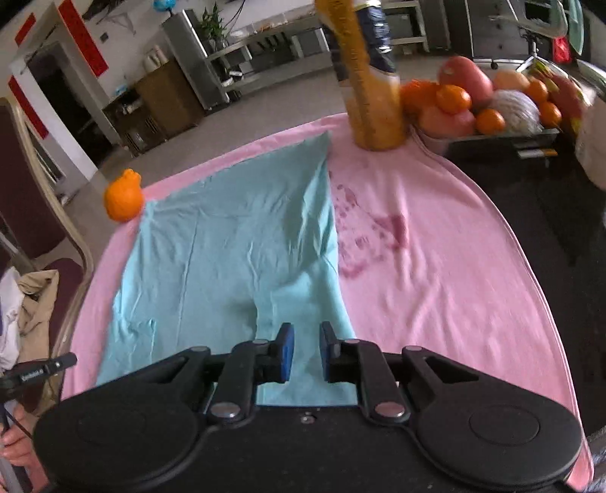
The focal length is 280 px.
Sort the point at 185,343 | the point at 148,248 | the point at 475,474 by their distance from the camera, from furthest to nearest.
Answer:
the point at 148,248 > the point at 185,343 > the point at 475,474

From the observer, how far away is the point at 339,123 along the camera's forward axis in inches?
18.62

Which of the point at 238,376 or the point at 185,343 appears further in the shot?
the point at 185,343

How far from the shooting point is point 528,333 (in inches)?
7.41

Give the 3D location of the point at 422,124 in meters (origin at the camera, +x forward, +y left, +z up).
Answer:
(0.337, -0.157, 0.191)

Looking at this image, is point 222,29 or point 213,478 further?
point 222,29

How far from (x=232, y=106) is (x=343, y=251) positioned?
2.259 m

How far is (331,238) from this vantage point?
0.307 meters

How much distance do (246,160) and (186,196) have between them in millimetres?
134

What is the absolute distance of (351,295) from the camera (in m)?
0.273

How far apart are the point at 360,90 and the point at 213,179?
1.021 ft

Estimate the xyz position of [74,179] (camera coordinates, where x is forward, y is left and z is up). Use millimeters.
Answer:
(2586, 3034, 1070)

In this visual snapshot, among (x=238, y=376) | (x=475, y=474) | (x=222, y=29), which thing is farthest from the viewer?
(x=222, y=29)

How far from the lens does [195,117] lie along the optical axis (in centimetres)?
198.1

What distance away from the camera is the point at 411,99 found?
0.347 meters

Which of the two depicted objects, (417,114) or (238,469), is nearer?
(238,469)

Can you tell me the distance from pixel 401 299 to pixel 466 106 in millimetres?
267

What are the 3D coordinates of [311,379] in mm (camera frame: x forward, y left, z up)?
(230, -2, -102)

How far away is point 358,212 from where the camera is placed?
333mm

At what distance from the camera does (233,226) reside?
0.386m

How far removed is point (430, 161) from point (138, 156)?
2723mm

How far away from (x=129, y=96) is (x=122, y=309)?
2.374 m

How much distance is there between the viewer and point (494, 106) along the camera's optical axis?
28.1cm
